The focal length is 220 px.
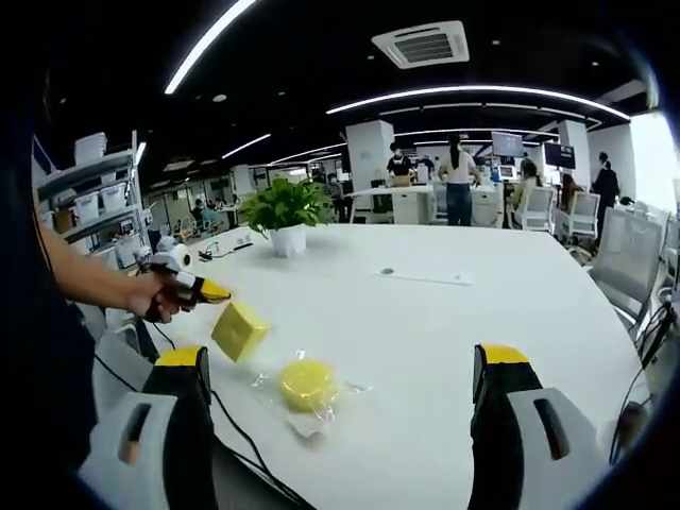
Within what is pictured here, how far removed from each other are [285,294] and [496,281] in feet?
1.915

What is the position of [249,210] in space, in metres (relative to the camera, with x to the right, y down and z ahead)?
(-0.374, -0.160, 0.839)

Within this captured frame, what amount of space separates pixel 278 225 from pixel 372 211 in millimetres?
3723

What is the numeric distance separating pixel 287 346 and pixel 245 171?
612.5cm

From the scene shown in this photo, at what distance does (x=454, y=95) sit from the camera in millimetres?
3335

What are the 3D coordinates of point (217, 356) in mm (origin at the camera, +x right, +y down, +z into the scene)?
(-256, 218, 371)

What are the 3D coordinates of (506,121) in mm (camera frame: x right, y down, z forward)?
(4615, -3623, 4222)

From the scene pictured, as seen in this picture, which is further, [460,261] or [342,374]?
[460,261]

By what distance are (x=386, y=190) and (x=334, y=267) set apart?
291.9 cm

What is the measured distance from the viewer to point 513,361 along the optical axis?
2.68 inches

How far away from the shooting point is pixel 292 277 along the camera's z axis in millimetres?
709

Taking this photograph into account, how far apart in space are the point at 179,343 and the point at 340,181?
581.0cm

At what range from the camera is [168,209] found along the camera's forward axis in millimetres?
4684

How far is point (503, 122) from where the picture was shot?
169.40 inches

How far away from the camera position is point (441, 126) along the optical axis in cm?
521.1

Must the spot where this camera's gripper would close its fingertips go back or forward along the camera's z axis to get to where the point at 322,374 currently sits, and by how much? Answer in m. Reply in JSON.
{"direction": "forward", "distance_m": 0.148}

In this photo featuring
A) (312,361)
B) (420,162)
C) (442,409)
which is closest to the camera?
(442,409)

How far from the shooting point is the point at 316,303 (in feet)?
1.792

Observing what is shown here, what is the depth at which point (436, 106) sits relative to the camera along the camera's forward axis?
4.087 metres

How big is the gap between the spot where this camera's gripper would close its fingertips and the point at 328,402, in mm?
202

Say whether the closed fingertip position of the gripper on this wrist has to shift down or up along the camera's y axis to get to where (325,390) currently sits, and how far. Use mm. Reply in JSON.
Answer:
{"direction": "down", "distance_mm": 131}

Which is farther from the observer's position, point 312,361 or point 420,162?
point 420,162

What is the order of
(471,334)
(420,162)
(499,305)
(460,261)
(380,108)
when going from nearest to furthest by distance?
1. (471,334)
2. (499,305)
3. (460,261)
4. (380,108)
5. (420,162)

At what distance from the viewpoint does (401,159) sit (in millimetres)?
4022

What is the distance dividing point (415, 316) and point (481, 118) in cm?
660.5

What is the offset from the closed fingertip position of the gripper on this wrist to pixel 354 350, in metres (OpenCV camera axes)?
(0.011, 0.123, 0.245)

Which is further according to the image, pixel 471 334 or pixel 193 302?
pixel 471 334
